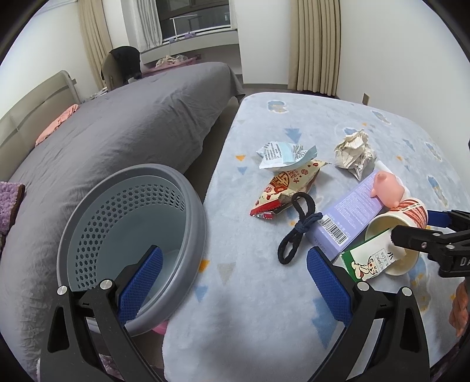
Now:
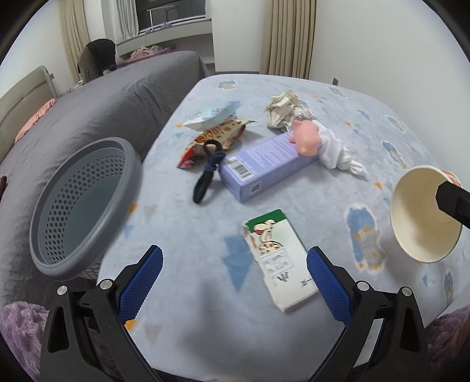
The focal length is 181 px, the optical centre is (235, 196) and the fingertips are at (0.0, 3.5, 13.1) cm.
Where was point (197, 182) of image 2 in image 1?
[282, 239]
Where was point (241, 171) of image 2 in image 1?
[337, 235]
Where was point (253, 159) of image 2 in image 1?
[344, 218]
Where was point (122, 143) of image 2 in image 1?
[175, 176]
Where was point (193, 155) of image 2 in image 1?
[277, 206]
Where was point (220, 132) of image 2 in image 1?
[298, 176]
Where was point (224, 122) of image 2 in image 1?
[304, 165]
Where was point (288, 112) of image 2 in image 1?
[359, 154]
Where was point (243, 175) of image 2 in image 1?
[339, 239]
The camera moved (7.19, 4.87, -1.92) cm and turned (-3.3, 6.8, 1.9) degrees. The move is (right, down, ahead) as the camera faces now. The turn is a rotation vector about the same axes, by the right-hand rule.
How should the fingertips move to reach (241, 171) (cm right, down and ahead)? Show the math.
Same point in image 1: (337, 235)
Lens distortion: too large to triangulate
Depth ~ 18.2 cm
Right of the camera = (x - centre x) * depth / focal length = (241 - 235) * 18.2 / 181 = 0.6 cm
Down from the camera = (y - centre y) * depth / focal length = (171 - 196) * 18.2 / 181 = -2.5 cm
Offset = (right, down, depth) - fingertips = (0.6, -2.5, 18.2) - (0.0, 3.5, 13.1) = (0.6, -6.0, 5.1) cm
Between the fingers? no
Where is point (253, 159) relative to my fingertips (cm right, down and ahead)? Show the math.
Same point in image 1: (344, 218)
Lens distortion: too large to triangulate
Depth ~ 19.2 cm
Right of the camera = (x - centre x) * depth / focal length = (253 - 235) * 19.2 / 181 = 1.9 cm
Down from the camera = (y - centre y) * depth / focal length = (159 - 196) * 19.2 / 181 = -3.9 cm
Offset = (right, down, depth) - fingertips = (1.9, -3.9, 19.2) - (0.0, 3.5, 13.1) = (1.9, -7.4, 6.1) cm
Between the fingers? no
